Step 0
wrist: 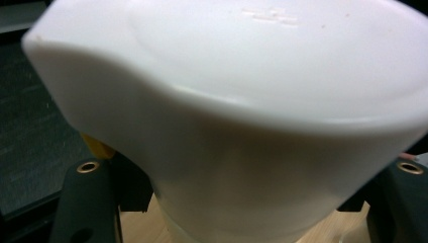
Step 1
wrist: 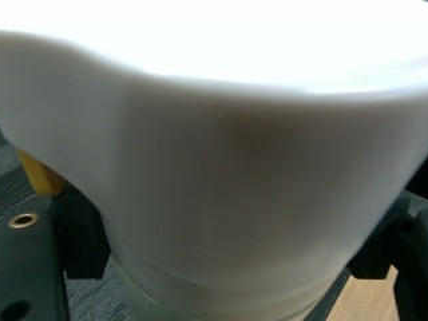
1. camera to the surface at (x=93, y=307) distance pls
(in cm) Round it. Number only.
29
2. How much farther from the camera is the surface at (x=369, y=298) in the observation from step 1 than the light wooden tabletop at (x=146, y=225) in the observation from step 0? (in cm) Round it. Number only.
6
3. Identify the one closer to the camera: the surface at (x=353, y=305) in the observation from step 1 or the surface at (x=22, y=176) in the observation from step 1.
surface at (x=353, y=305) in the observation from step 1
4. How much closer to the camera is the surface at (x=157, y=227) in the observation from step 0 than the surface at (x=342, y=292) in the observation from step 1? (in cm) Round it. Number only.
6
